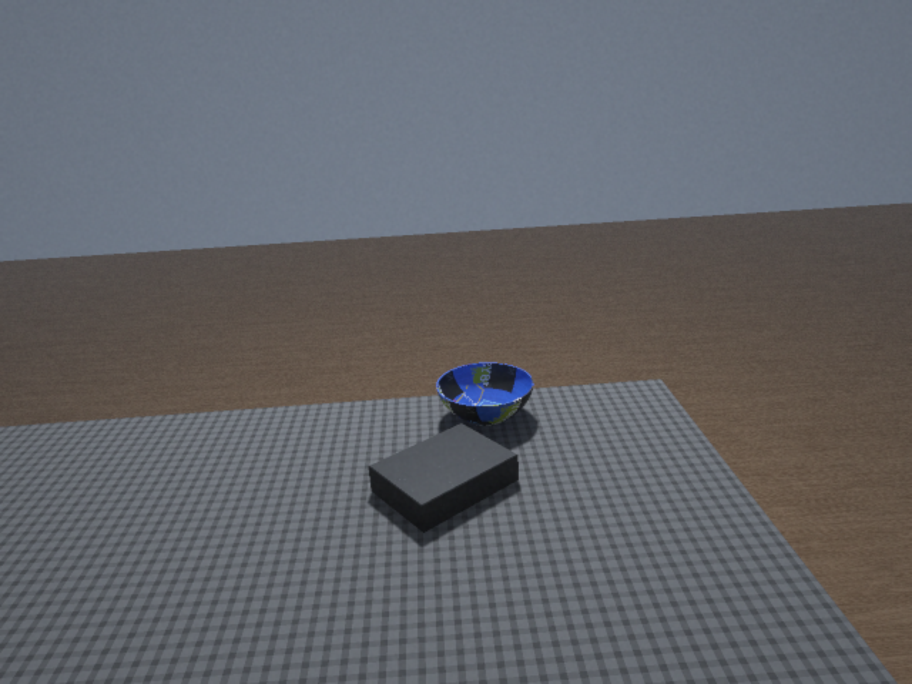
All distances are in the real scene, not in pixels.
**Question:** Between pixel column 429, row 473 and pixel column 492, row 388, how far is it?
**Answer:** 17 cm.

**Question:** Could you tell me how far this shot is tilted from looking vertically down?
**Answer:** 67 degrees.

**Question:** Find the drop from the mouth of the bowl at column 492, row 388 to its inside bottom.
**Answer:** 3 cm.

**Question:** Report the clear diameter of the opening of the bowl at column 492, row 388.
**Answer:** 9 cm.

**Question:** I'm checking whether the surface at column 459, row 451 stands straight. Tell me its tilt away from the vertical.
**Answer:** 90 degrees.

